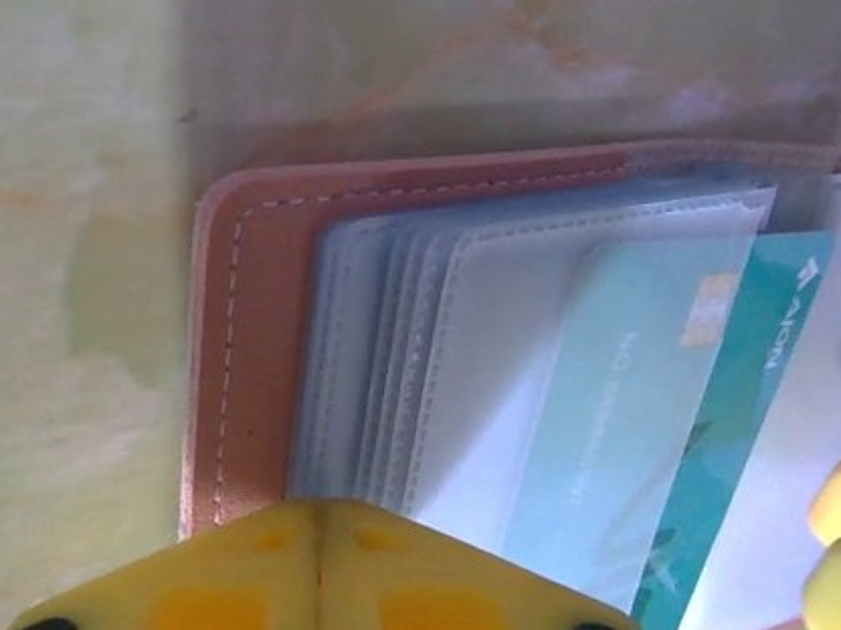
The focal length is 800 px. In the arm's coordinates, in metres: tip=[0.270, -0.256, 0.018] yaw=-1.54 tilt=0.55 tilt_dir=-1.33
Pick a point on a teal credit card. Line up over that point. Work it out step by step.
Teal credit card: pixel (785, 269)
Spot straight below the gripper: (320, 491)
Gap right in the picture ≈ 0.073 m
Gap up in the picture ≈ 0.017 m
Picture right, in the arm's axes = (cos(yaw), sin(yaw)) = (cos(-1.54), sin(-1.54)) = (0.031, -1.000)
Picture up, in the arm's axes = (-sin(yaw), cos(yaw)) = (1.000, 0.031)
Move = gap right × picture right + gap up × picture up = 0.073 × (0.031, -1.000) + 0.017 × (1.000, 0.031) = (0.019, -0.072) m
New position = tip + move = (0.270, -0.256) + (0.019, -0.072) = (0.289, -0.328) m
Distance to move = √(0.019² + (-0.072)²) = 0.074 m
Lined up already (within 0.02 m)? 0.074 ≥ 0.02, so no
